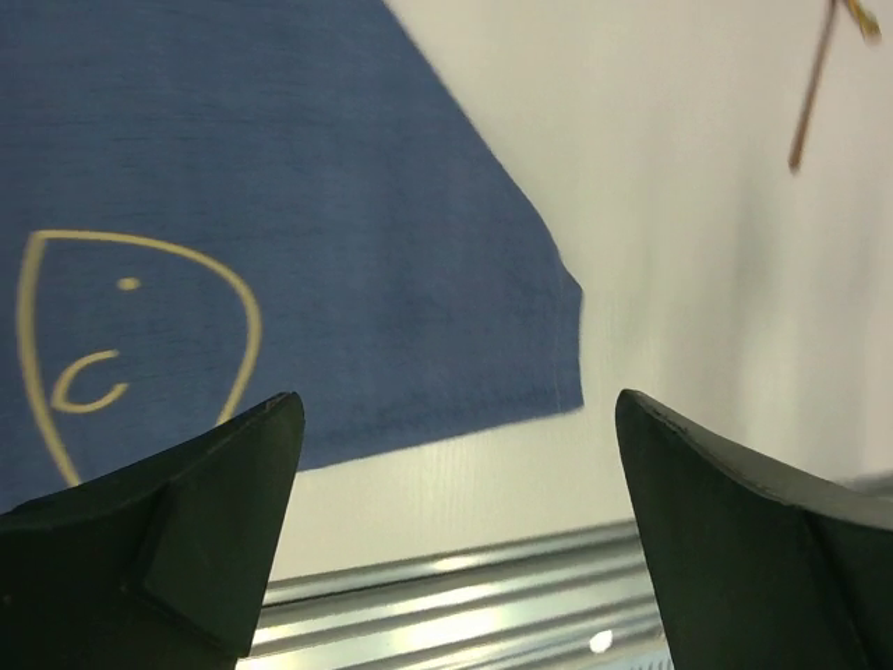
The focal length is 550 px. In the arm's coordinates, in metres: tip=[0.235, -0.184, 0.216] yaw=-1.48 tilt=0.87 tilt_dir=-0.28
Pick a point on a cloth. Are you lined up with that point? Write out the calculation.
Cloth: at (279, 182)
Where the gripper would land if lowered straight down: (330, 345)
Error right in the image ≈ -0.028 m
Error up in the image ≈ 0.097 m
Image right, in the arm's axes = (cos(yaw), sin(yaw)) = (cos(-1.48), sin(-1.48)) = (0.091, -0.996)
Image up, in the arm's axes = (-sin(yaw), cos(yaw)) = (0.996, 0.091)
Move = error right * image right + error up * image up = -0.028 * (0.091, -0.996) + 0.097 * (0.996, 0.091) = (0.094, 0.037) m
Goal = tip + move = (0.235, -0.184) + (0.094, 0.037) = (0.329, -0.147) m
Distance to move = sqrt(0.094^2 + 0.037^2) = 0.101 m
Lined up (within 0.02 m)? 0.101 >= 0.02, so no
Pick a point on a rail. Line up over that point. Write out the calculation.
Rail: at (461, 609)
Where the gripper would land if lowered straight down: (330, 345)
Error right in the image ≈ 0.090 m
Error up in the image ≈ -0.197 m
Image right, in the arm's axes = (cos(yaw), sin(yaw)) = (cos(-1.48), sin(-1.48)) = (0.091, -0.996)
Image up, in the arm's axes = (-sin(yaw), cos(yaw)) = (0.996, 0.091)
Move = error right * image right + error up * image up = 0.090 * (0.091, -0.996) + (-0.197) * (0.996, 0.091) = (-0.188, -0.108) m
Goal = tip + move = (0.235, -0.184) + (-0.188, -0.108) = (0.047, -0.292) m
Distance to move = sqrt((-0.188)^2 + (-0.108)^2) = 0.217 m
Already lined up (within 0.02 m)? 0.217 >= 0.02, so no
